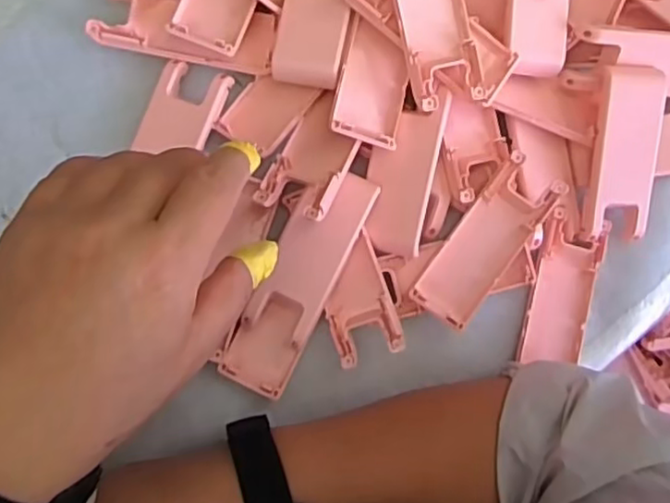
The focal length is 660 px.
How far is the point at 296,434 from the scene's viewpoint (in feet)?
1.09

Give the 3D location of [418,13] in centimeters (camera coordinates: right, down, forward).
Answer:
(4.4, -12.7, 35.2)

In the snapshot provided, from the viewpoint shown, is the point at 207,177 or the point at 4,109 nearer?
the point at 207,177

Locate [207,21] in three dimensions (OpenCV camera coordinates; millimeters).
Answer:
(-70, -126, 363)

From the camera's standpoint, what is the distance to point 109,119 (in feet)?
1.23

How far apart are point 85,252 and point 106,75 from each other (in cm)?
19.9

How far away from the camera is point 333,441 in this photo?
1.081 ft

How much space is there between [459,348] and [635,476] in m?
0.13

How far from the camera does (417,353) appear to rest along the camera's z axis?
397mm

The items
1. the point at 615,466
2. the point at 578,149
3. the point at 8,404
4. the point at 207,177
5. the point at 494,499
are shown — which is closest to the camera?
the point at 8,404

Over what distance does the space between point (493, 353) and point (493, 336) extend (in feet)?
0.03

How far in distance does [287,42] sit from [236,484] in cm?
23.6

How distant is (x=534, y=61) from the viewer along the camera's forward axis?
0.39m

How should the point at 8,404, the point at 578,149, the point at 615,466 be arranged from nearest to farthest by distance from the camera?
the point at 8,404 < the point at 615,466 < the point at 578,149

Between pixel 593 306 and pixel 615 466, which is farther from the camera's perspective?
pixel 593 306

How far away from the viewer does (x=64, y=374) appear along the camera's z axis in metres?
0.21

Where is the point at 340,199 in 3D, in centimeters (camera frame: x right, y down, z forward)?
(0.3, -2.9, 36.3)

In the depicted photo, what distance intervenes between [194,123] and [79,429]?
7.86 inches

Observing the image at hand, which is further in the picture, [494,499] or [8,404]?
[494,499]

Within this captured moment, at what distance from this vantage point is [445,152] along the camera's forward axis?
38.4 centimetres

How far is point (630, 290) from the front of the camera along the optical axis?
0.41m

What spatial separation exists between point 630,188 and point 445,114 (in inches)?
4.93

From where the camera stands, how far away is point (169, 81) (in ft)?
1.22
